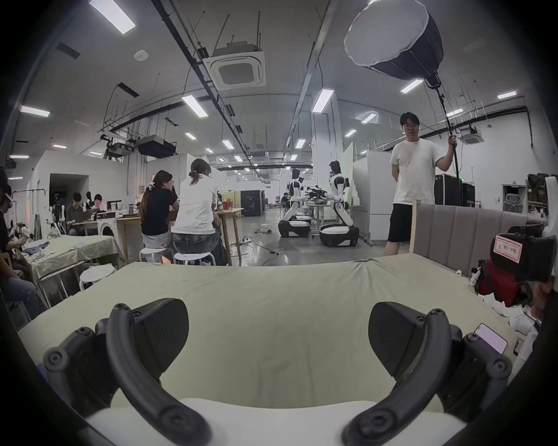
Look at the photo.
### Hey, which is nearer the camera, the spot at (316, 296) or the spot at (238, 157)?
The spot at (316, 296)

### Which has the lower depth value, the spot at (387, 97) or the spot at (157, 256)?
The spot at (157, 256)

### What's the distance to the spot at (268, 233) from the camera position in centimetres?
About 407 centimetres

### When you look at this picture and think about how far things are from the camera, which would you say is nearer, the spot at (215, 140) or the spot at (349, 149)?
The spot at (349, 149)

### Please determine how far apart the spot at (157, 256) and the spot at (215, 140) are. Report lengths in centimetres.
About 736 centimetres

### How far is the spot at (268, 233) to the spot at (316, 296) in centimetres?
About 352 centimetres

